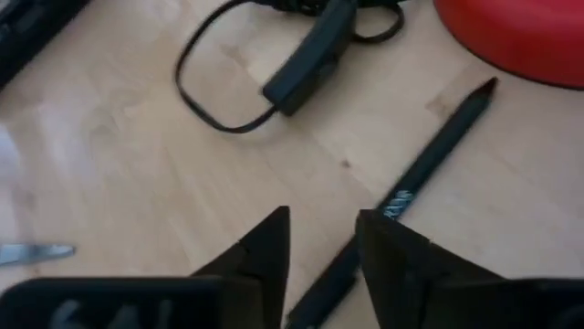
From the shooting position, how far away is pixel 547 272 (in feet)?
0.348

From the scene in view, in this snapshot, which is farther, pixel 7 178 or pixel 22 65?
pixel 22 65

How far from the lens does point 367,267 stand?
9.2 cm

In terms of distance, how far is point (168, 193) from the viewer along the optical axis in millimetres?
177

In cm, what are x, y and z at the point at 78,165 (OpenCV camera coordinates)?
(-15.8, 0.0, 21.4)

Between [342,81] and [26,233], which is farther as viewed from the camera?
[26,233]

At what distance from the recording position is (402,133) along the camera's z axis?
5.50 inches

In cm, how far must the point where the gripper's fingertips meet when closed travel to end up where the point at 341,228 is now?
3.1

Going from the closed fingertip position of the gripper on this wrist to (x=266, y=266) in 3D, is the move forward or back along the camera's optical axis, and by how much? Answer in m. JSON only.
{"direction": "back", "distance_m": 0.046}

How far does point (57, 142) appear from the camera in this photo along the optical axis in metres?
0.231

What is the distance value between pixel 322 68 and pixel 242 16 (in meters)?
0.092

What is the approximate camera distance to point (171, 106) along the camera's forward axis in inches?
7.85

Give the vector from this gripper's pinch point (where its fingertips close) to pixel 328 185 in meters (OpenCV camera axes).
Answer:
(0.007, -0.009, 0.035)

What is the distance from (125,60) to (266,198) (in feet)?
0.578

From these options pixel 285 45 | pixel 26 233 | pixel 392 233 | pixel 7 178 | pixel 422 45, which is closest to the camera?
pixel 392 233

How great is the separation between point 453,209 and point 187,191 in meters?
0.138

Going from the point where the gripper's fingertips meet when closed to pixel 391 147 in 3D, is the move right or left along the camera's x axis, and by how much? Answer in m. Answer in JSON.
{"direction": "right", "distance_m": 0.036}

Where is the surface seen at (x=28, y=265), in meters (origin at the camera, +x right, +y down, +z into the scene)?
(-0.181, 0.068, 0.199)

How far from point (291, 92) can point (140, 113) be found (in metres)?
0.124

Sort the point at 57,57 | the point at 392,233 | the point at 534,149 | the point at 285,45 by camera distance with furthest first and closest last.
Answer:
the point at 57,57, the point at 285,45, the point at 534,149, the point at 392,233

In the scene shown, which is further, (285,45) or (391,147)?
(285,45)

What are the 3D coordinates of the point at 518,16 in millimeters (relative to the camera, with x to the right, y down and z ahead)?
(88, -58, 114)

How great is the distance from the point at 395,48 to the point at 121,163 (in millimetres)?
186

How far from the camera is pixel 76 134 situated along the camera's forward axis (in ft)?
0.742

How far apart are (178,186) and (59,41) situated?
0.750 feet

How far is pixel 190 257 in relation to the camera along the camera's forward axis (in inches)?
6.23

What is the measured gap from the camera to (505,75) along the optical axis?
132 mm
